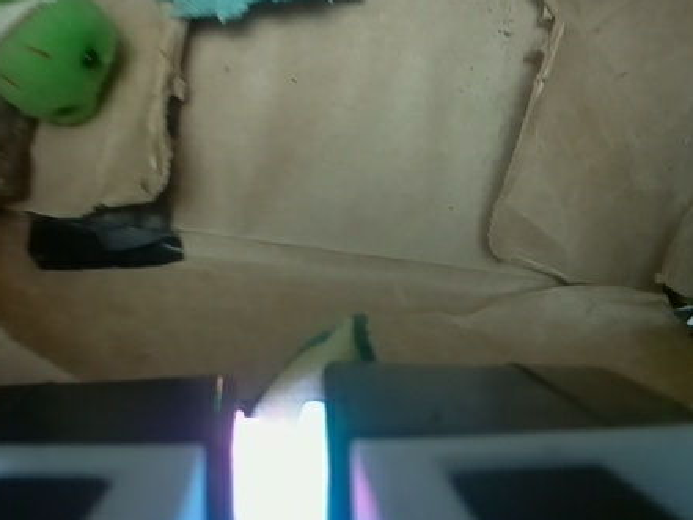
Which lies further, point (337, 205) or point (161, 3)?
point (337, 205)

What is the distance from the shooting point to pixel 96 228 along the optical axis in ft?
0.491

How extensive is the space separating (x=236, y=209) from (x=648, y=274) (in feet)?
0.414

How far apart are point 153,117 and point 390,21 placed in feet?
0.243

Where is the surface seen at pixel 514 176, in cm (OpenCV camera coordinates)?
(4.9, -2.4, 15.9)

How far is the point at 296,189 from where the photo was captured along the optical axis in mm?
158

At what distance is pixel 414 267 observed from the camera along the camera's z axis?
0.545 ft

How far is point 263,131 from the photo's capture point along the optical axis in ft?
0.500

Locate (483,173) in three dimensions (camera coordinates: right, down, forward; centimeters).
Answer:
(4.2, -2.6, 16.5)

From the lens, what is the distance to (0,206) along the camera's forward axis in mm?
142

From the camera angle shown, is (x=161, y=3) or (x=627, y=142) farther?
(x=627, y=142)

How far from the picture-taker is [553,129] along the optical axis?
15.5 centimetres

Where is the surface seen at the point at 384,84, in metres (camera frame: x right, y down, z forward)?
(0.012, -0.052, 0.155)

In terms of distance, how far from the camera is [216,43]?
0.144m

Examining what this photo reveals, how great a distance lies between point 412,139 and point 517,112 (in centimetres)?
3.2

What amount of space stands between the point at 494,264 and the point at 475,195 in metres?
0.022

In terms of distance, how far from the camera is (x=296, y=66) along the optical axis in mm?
149

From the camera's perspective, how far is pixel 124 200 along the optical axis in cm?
14.2

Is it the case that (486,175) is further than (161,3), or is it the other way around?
(486,175)

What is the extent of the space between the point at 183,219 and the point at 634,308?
0.139 metres

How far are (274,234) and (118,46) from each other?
7.2 centimetres
